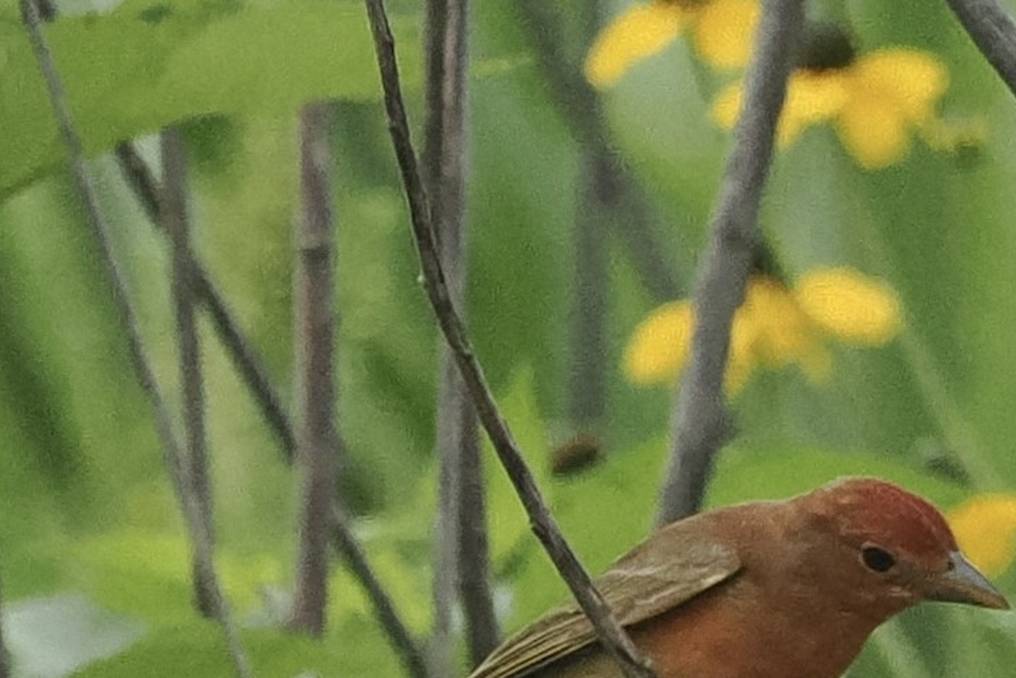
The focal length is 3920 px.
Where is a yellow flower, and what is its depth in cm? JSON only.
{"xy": [773, 328], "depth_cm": 113.0}
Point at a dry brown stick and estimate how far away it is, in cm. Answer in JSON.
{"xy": [307, 618], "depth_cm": 87.2}
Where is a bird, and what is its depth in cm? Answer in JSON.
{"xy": [694, 633], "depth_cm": 81.7}
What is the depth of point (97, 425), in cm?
131.7
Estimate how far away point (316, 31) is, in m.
0.739
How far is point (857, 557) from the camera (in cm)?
79.8
